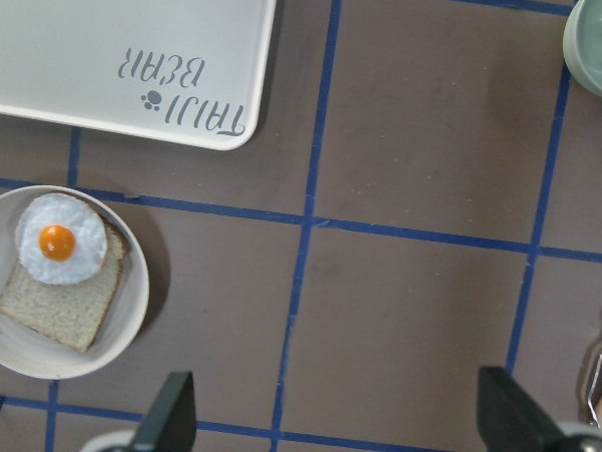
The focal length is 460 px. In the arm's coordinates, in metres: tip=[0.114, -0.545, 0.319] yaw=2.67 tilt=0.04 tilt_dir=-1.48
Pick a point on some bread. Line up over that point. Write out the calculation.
Bread: at (63, 312)
Spot straight below the gripper: (318, 249)
Gap right in the picture ≈ -0.262 m
Gap up in the picture ≈ -0.057 m
Picture right, in the arm's axes = (cos(yaw), sin(yaw)) = (cos(2.67), sin(2.67)) = (-0.891, 0.454)
Picture up, in the arm's axes = (-sin(yaw), cos(yaw)) = (-0.454, -0.891)
Move = gap right * picture right + gap up * picture up = -0.262 * (-0.891, 0.454) + (-0.057) * (-0.454, -0.891) = (0.259, -0.068) m
Target = tip + move = (0.114, -0.545) + (0.259, -0.068) = (0.373, -0.613) m
Distance to move = sqrt(0.259^2 + (-0.068)^2) = 0.268 m
Already lined up (within 0.02 m)? 0.268 >= 0.02, so no
